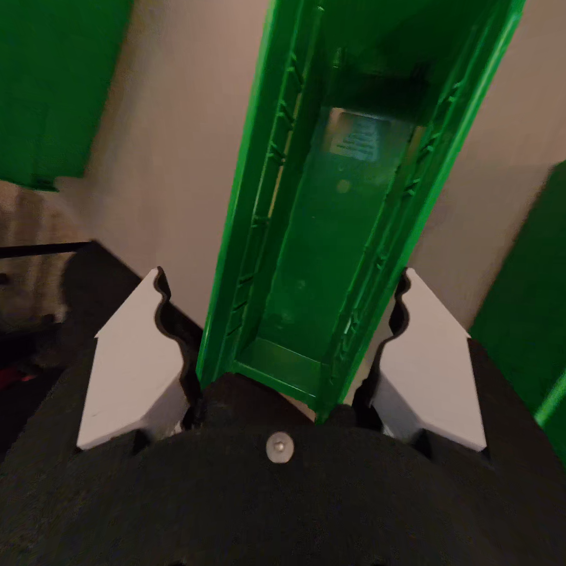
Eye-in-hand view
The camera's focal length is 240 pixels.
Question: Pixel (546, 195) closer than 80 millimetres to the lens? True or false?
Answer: false

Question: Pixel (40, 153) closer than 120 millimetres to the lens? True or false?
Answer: false

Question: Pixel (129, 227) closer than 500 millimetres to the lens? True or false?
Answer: true

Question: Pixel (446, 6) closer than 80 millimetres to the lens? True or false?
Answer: false

